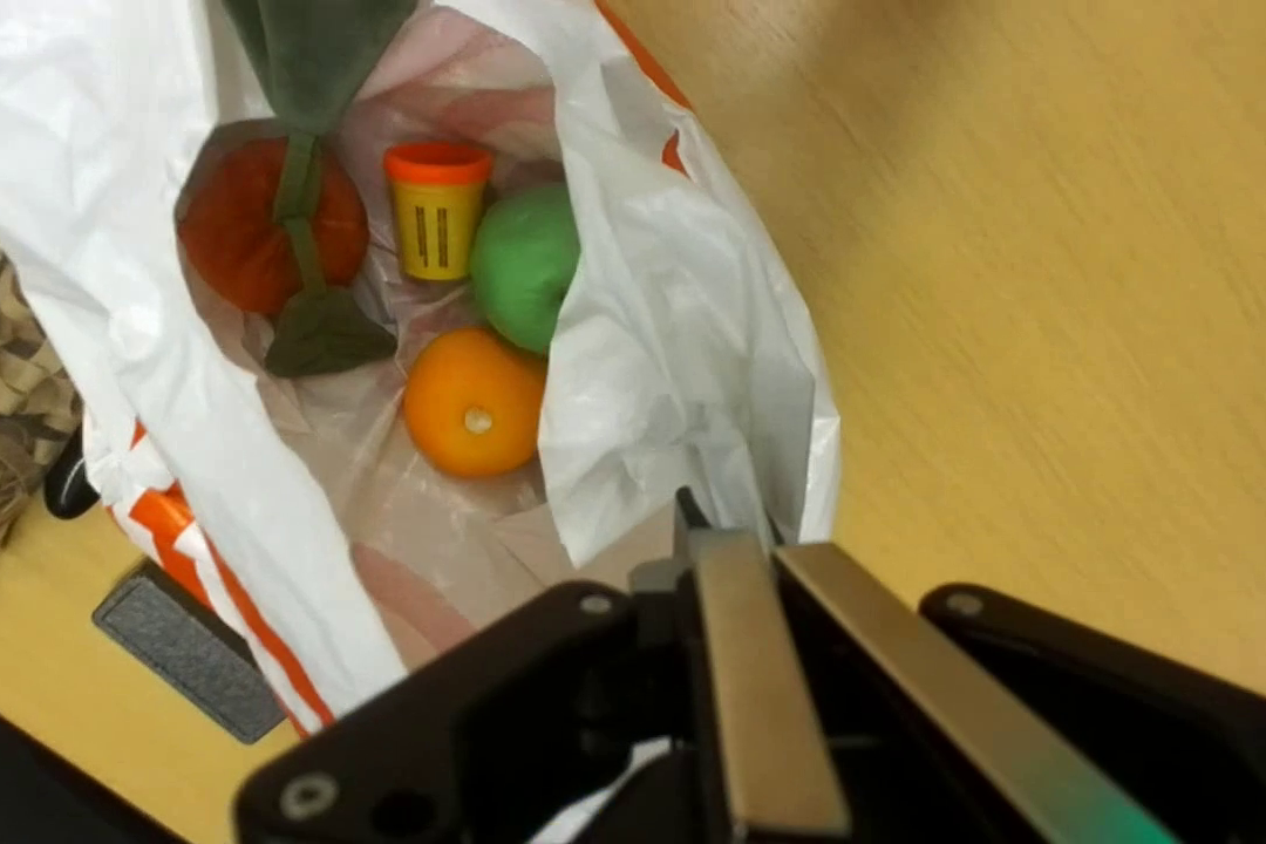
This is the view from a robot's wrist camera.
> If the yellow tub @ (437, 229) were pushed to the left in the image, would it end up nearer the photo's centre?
no
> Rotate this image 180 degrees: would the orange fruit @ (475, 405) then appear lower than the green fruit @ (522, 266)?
no
